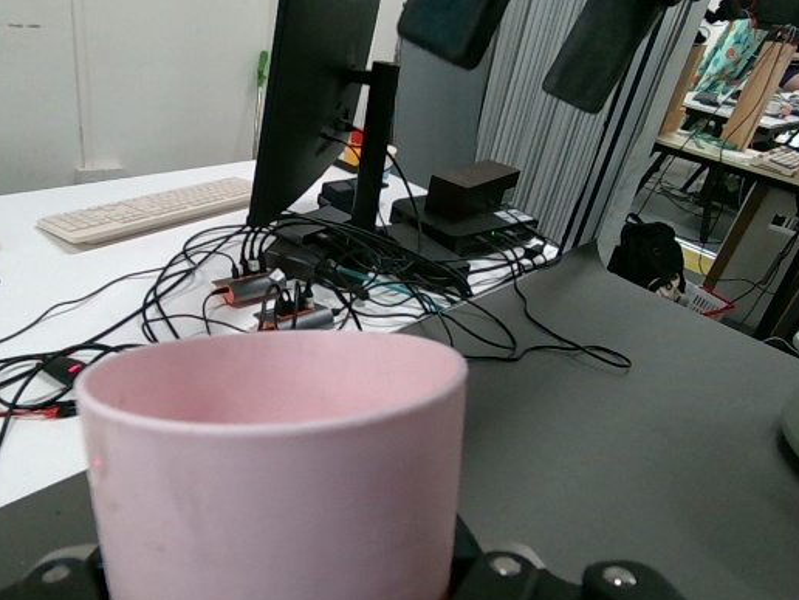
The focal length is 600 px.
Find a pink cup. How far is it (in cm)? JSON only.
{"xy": [276, 468], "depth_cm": 8.0}
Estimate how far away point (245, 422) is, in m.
0.14
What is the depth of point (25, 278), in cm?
86.0
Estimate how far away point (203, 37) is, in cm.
234.6
